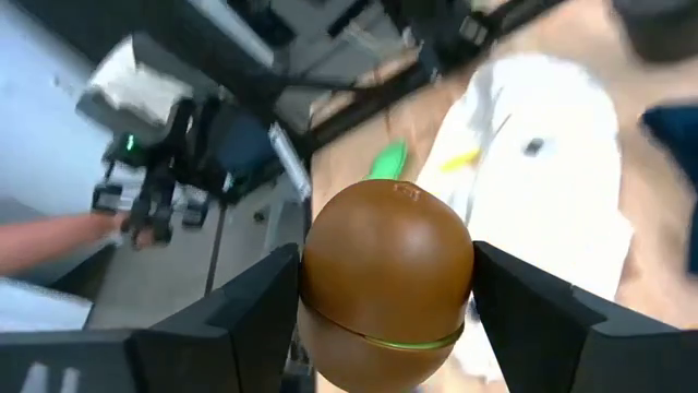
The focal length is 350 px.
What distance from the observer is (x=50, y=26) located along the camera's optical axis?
217.6 centimetres

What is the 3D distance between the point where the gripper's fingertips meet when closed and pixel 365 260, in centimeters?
2.0

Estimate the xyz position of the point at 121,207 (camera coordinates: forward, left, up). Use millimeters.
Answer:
(677, 451, -20)

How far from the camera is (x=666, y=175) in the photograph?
14.42 inches

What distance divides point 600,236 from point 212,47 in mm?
617

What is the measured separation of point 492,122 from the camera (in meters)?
0.49

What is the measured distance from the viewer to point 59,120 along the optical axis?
7.830ft

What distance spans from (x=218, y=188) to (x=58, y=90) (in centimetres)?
235.8

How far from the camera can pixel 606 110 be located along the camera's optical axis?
424mm

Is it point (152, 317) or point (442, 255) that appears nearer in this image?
point (442, 255)

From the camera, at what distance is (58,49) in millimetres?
2374

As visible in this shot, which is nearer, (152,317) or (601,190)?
(601,190)

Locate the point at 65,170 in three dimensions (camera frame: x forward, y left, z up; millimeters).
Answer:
(2613, 2163, 201)

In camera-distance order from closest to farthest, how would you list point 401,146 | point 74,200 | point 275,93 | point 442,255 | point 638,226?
point 442,255
point 638,226
point 401,146
point 275,93
point 74,200

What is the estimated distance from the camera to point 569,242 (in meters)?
0.36

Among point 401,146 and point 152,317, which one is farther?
point 152,317

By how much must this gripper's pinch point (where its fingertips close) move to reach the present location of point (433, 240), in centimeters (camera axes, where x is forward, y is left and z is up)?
(-1.6, -1.0, 0.7)

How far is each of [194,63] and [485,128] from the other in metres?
0.49

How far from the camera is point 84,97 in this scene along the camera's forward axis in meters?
1.57

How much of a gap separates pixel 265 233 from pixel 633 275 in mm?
2026

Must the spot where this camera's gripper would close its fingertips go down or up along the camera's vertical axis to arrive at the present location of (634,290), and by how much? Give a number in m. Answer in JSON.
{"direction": "down", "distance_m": 0.070}

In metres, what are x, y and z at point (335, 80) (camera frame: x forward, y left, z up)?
(0.665, 0.038, 0.221)

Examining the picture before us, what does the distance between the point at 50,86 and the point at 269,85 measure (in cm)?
256.5

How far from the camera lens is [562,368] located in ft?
0.21

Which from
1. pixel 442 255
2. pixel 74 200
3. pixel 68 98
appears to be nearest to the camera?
pixel 442 255

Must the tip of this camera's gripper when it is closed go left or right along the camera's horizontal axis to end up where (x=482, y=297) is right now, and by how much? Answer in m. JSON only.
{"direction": "right", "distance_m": 0.023}

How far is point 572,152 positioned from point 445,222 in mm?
383
